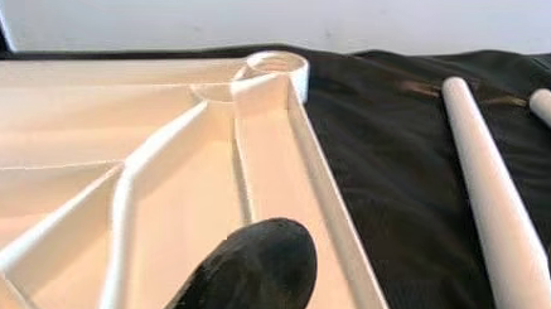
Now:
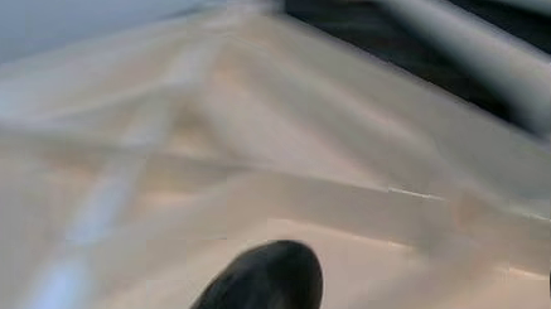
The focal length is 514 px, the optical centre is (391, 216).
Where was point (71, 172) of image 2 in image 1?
out of view
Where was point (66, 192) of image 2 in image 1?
out of view
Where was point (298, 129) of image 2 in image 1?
out of view
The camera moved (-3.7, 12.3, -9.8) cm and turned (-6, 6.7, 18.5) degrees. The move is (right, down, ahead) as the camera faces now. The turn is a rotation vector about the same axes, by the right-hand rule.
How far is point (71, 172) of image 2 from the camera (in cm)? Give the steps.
In image 1: out of view, so can't triangulate
Depth ≈ 31.4 cm
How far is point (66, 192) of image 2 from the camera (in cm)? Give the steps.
In image 1: out of view, so can't triangulate
Depth ≈ 29.6 cm
